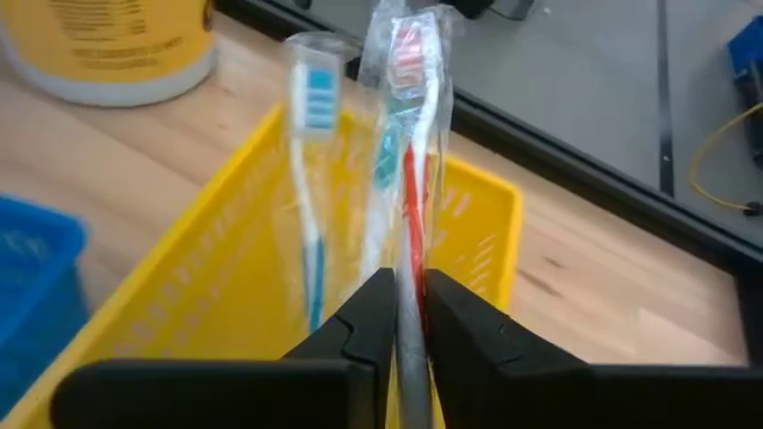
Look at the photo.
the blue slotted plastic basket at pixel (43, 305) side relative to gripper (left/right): left
